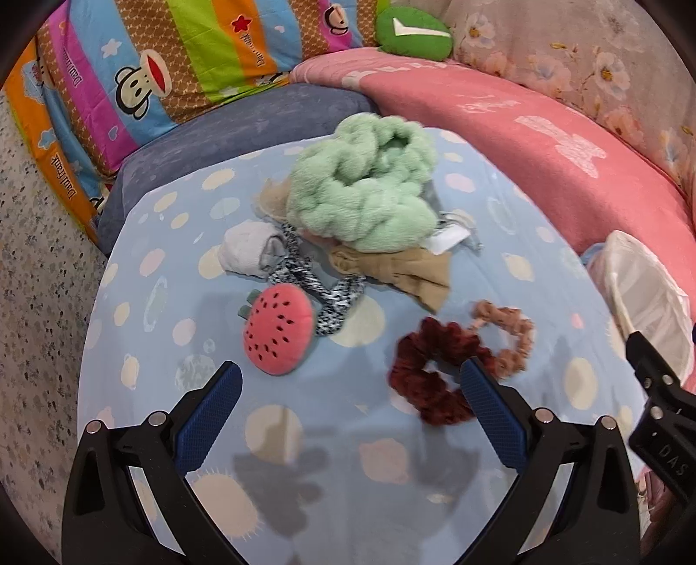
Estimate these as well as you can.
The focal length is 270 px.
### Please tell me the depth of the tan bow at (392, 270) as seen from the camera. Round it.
Estimated at 9 in.

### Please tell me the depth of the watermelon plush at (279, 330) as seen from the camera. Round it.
Estimated at 8 in.

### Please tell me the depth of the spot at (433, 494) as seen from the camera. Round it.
Estimated at 6 in.

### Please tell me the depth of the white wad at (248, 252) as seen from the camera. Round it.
Estimated at 10 in.

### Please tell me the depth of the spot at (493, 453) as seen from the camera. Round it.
Estimated at 6 in.

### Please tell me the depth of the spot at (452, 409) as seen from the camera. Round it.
Estimated at 7 in.

